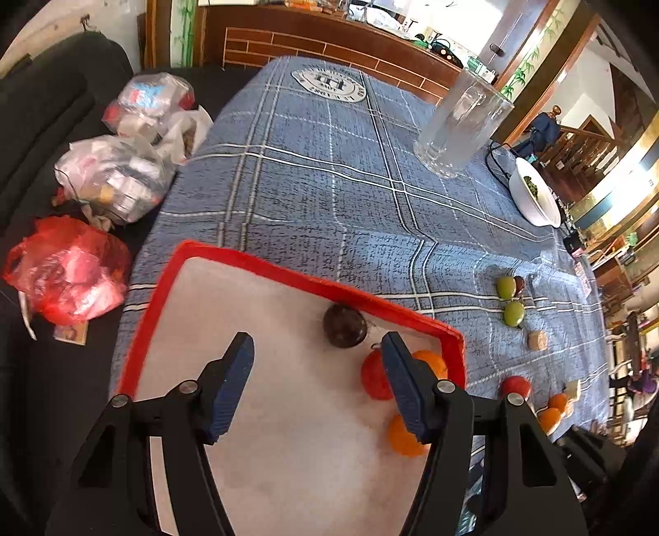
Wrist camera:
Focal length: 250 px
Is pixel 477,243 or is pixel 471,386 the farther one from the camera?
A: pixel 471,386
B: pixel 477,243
B
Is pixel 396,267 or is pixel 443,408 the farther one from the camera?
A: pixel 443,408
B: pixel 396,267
B
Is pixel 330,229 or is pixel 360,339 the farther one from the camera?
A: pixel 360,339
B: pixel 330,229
B
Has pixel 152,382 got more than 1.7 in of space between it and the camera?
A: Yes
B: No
A
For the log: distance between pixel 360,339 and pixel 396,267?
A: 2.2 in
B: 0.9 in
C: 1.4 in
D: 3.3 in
D
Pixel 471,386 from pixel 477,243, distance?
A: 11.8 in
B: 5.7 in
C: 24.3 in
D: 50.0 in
B
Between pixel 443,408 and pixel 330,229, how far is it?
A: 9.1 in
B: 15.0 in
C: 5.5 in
C
